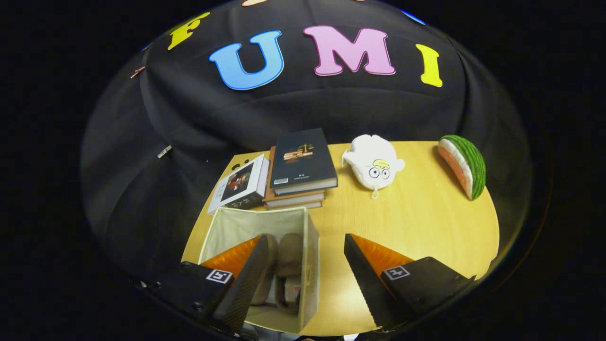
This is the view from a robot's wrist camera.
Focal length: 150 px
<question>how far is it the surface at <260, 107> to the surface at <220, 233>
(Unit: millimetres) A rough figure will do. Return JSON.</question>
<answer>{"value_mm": 586}</answer>
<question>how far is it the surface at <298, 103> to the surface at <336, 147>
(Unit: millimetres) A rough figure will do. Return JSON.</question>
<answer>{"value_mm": 276}</answer>
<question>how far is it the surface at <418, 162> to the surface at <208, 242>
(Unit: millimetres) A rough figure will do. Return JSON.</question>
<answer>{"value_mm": 685}</answer>
